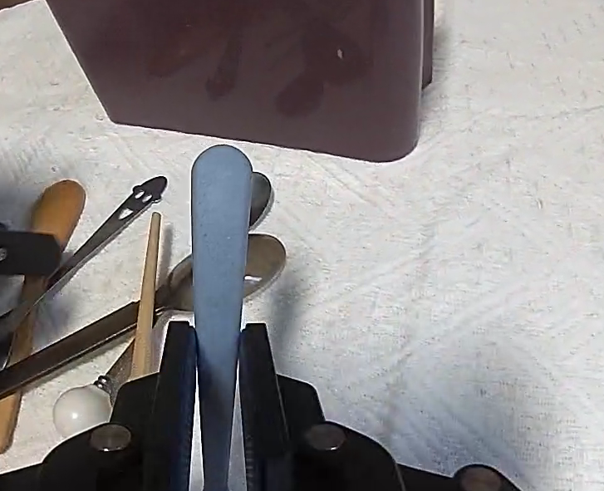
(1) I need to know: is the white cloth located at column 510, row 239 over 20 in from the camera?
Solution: no
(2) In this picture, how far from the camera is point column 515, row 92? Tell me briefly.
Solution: Estimated at 9.6 in.
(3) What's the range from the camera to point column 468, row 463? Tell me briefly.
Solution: About 5.9 in.
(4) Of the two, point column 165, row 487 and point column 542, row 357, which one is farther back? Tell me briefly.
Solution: Looks like point column 542, row 357.
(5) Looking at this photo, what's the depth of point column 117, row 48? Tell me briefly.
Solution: It's roughly 8.7 in from the lens.
